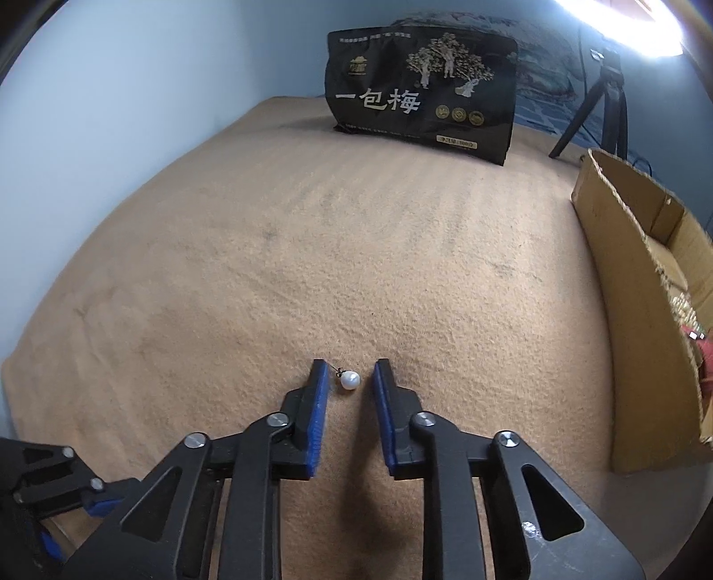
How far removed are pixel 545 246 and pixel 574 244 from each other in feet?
0.111

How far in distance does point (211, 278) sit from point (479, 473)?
186 mm

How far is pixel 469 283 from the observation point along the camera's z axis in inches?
5.79

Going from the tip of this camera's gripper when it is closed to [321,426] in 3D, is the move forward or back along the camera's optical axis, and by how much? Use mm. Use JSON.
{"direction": "back", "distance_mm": 41}

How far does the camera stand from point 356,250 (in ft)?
0.567

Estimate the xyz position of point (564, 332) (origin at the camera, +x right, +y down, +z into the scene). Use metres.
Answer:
(0.121, 0.020, 0.119)

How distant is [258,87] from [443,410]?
2.113ft

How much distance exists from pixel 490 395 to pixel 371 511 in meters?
0.072

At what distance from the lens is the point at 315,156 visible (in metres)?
0.271

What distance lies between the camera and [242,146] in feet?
1.086

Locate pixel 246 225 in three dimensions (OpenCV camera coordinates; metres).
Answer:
(-0.083, -0.057, 0.203)

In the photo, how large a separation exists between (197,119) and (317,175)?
0.344 m

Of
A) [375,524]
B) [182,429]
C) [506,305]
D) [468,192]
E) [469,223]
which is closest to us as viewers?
[375,524]

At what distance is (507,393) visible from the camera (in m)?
0.107

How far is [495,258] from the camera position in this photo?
0.157 m

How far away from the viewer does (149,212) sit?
0.255 meters

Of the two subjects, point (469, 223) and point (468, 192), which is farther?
point (468, 192)

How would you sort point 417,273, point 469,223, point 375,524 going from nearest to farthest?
1. point 375,524
2. point 417,273
3. point 469,223

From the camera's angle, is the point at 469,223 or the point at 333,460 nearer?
the point at 333,460

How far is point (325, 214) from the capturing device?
0.656ft

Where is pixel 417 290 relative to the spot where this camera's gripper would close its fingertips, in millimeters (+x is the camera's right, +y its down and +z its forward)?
(36, -40, 19)

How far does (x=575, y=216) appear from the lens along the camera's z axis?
0.181 m

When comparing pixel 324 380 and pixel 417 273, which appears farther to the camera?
pixel 417 273

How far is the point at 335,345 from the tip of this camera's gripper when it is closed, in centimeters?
1.6

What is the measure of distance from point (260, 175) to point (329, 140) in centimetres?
10.4

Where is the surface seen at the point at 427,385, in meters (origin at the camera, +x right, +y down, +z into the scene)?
(0.034, 0.040, 0.116)

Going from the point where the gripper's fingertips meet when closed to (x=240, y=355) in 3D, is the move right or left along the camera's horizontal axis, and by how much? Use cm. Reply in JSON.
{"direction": "left", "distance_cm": 6.0}
